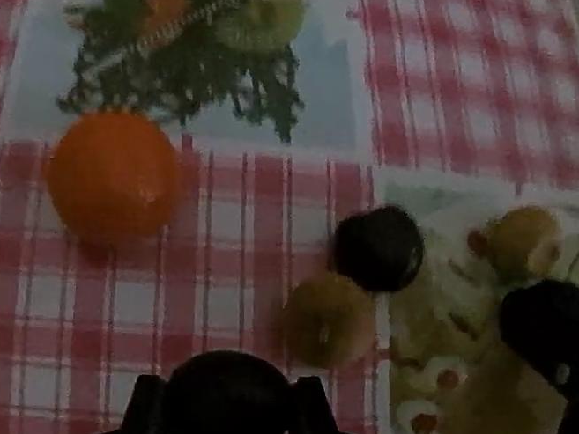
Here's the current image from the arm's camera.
I'm wondering whether the kiwi at (327, 321) is less wide than 2in. yep
I'm wondering whether the orange at (112, 174) is less wide than 0.92in. nope
